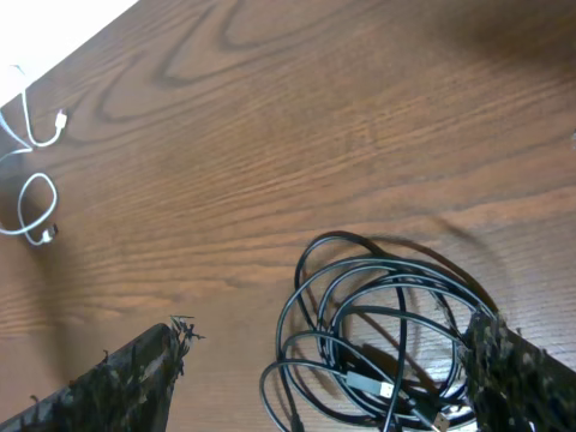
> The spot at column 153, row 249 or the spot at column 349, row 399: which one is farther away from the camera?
spot at column 153, row 249
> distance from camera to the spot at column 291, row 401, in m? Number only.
0.347
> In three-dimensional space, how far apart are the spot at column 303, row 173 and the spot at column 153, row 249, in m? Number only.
0.204
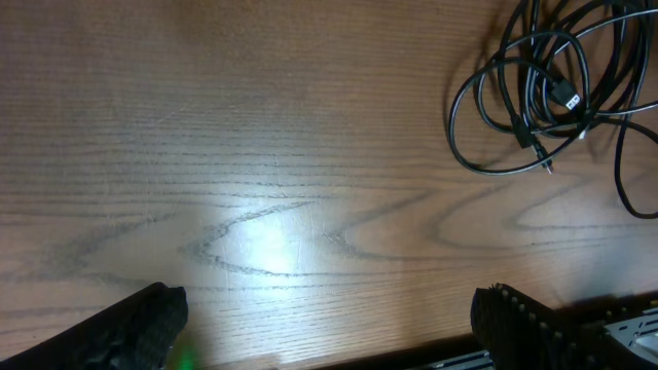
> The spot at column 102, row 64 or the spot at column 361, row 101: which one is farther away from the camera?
spot at column 361, row 101
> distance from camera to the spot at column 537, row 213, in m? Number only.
0.352
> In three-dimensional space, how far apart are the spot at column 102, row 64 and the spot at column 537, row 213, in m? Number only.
0.400
